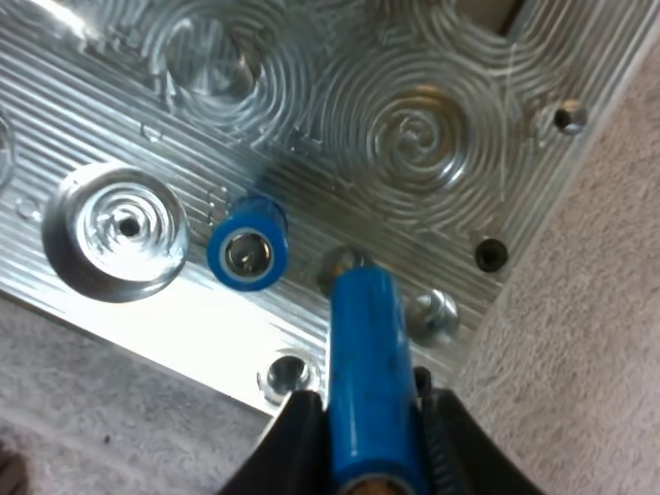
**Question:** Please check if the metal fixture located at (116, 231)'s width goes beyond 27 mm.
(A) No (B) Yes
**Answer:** (B)

